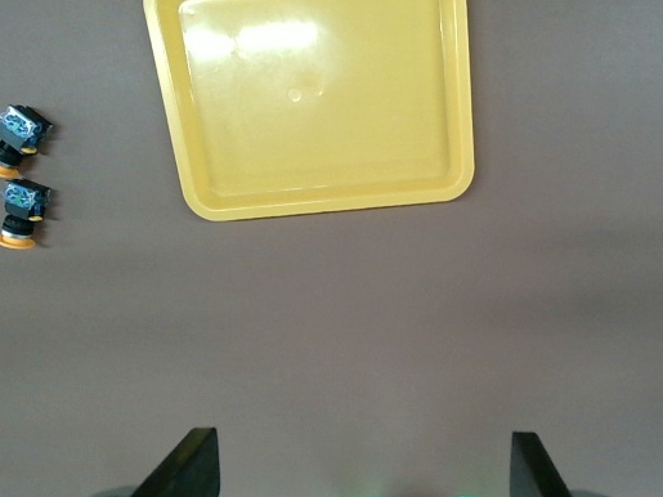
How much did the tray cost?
I can't tell the tray's price from a photo.
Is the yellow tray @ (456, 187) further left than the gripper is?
No
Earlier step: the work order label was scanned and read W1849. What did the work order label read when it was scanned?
W1849
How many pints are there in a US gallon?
8 pints
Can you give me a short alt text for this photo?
A yellow tray on a plain grey surface, with two small dark devices at the left edge and two dark gripper fingers at the bottom.
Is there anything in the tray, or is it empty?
The part of the tray in view is empty.
